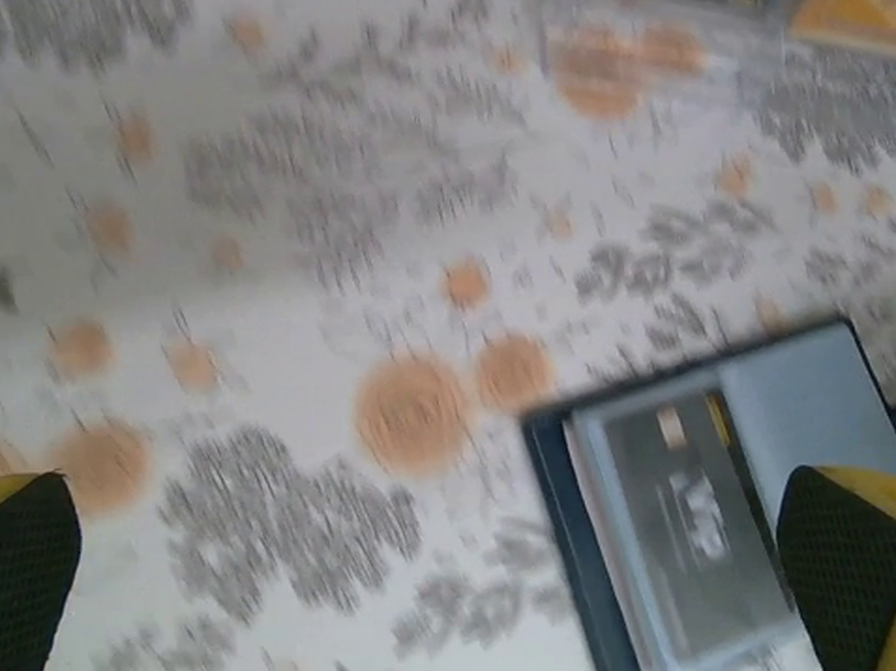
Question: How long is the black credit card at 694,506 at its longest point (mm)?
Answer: 84 mm

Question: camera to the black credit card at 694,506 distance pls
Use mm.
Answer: 265 mm

